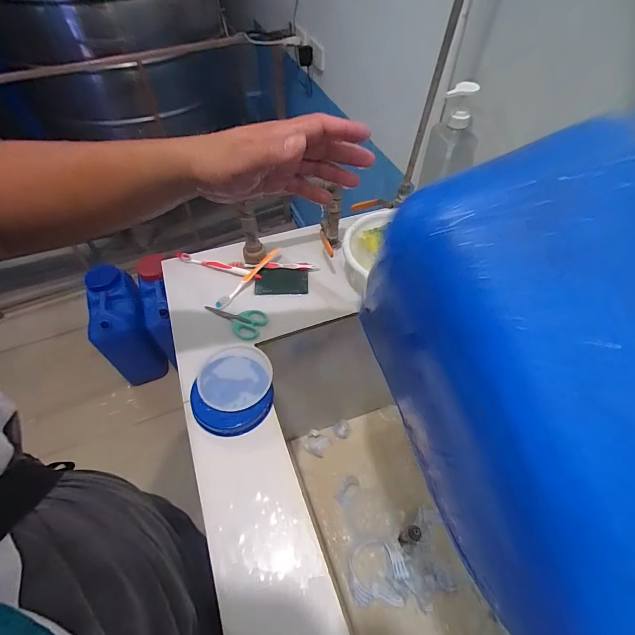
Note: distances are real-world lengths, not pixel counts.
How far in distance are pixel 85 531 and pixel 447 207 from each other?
1.260ft

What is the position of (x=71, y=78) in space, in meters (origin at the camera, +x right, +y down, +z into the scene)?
(-0.829, -0.804, 1.199)

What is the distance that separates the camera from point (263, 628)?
38.5 cm

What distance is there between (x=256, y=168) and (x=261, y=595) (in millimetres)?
452

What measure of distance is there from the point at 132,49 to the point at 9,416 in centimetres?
157.5

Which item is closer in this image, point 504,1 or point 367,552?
point 504,1

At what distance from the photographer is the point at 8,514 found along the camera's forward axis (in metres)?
0.253

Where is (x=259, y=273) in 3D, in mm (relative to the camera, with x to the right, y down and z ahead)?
(-115, -88, 703)

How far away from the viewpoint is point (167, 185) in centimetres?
33.5

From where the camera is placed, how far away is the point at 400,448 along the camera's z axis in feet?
2.904

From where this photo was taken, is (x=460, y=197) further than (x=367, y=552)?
No

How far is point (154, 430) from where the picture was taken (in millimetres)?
1433

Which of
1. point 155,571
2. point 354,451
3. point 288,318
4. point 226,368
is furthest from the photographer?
point 354,451

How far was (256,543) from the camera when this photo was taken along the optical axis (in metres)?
0.433

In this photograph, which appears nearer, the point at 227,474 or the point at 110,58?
the point at 227,474

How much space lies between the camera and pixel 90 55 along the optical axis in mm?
1381

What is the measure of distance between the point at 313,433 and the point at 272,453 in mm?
427

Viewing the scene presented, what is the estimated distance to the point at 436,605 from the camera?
0.722 meters

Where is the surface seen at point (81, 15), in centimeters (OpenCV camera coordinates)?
(-86.5, -110.6, 130.1)

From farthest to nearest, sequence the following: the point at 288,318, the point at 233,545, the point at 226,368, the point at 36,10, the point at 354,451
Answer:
1. the point at 36,10
2. the point at 354,451
3. the point at 288,318
4. the point at 226,368
5. the point at 233,545

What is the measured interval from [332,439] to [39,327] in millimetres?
1648

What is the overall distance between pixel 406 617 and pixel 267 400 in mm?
588

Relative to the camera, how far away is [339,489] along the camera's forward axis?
84.9 centimetres
